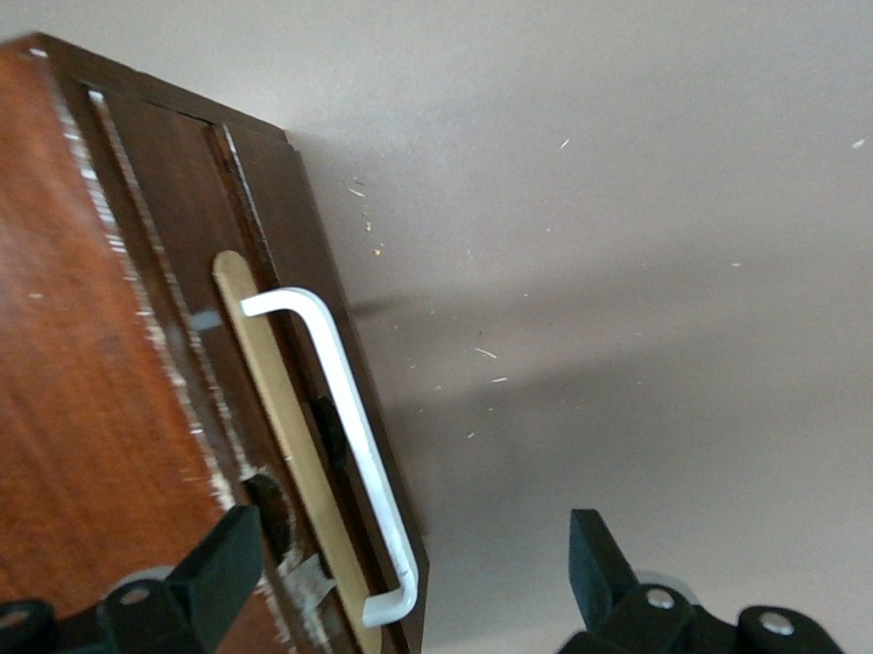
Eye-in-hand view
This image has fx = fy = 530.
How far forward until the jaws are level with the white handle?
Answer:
2.8 in
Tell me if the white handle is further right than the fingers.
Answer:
no
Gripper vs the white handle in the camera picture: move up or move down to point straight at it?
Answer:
down
